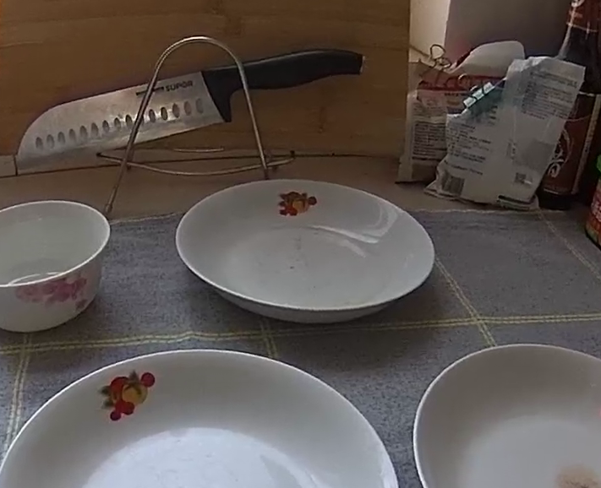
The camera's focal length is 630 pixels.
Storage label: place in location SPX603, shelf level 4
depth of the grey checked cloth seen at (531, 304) Approx. 17.5 inches.
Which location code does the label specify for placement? SPX603
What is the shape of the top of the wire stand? A rounded arch
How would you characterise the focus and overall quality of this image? The image is slightly soft and lacks fine detail.
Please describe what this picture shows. The picture shows white dishes arranged on a grey cloth with yellow lines, with a black-handled knife, a wire stand, a wooden board, crumpled packets and a bottle behind them.
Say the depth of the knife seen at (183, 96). Approx. 19.4 inches.
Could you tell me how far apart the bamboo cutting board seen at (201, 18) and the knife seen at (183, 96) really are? Approx. 2.7 inches.
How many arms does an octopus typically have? Eight arms
